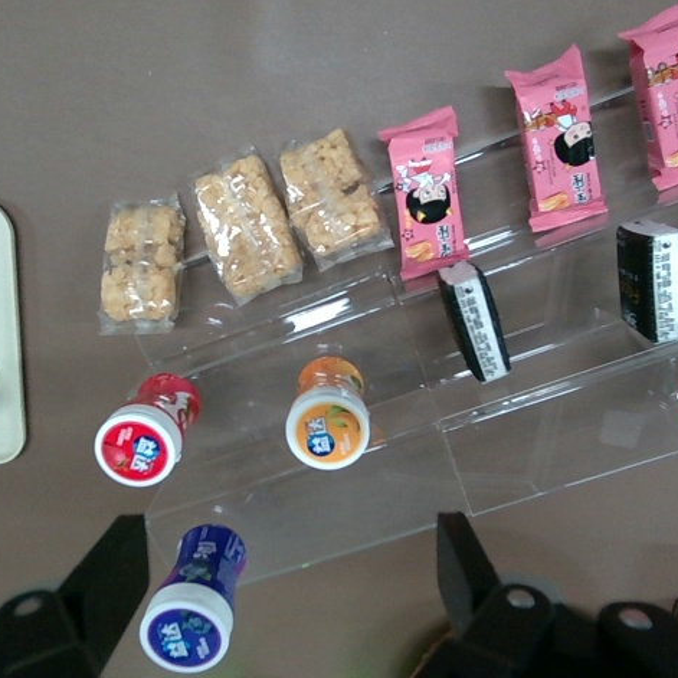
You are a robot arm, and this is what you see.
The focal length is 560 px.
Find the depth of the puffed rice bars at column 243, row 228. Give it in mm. That's 459 millimetres.
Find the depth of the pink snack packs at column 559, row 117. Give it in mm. That's 402 millimetres.
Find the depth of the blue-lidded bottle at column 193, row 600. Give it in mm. That's 330 millimetres.
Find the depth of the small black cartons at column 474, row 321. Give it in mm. That's 367 millimetres.
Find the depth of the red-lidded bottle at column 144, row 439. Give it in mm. That's 367 millimetres.
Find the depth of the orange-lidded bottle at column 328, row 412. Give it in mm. That's 357 millimetres.
